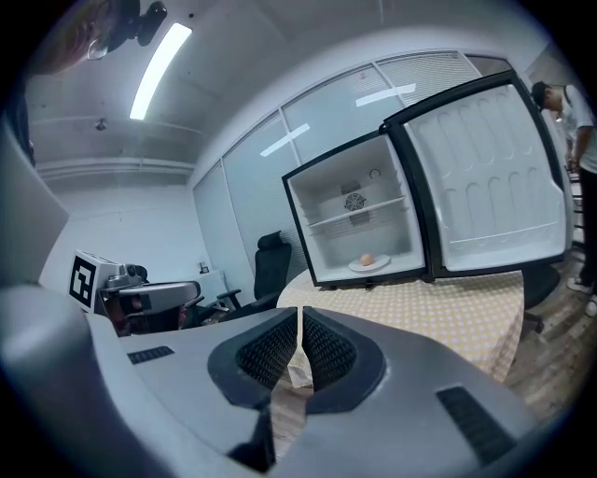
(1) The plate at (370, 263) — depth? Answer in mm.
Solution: 485 millimeters
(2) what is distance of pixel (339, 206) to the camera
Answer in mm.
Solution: 646 millimeters
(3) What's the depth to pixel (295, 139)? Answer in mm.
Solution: 1239 millimeters
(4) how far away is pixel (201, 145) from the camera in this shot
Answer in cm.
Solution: 199.9 centimeters
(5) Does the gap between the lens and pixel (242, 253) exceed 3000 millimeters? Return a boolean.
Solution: false
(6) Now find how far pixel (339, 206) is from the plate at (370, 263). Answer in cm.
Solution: 30.2 centimeters
